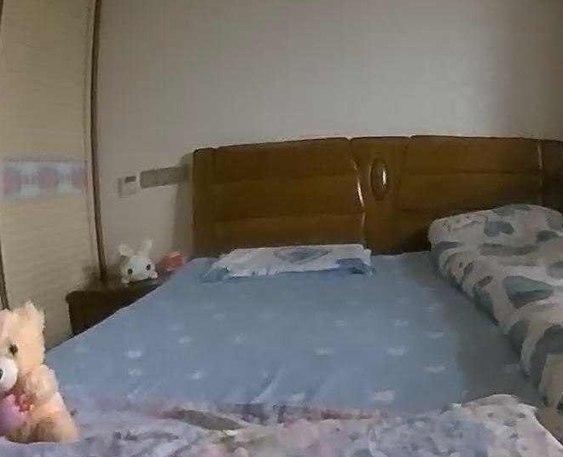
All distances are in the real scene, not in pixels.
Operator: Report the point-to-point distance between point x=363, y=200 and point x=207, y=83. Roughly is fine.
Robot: 3 feet
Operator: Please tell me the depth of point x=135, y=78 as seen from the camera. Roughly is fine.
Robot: 9 feet
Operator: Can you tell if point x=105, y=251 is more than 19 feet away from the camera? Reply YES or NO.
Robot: NO
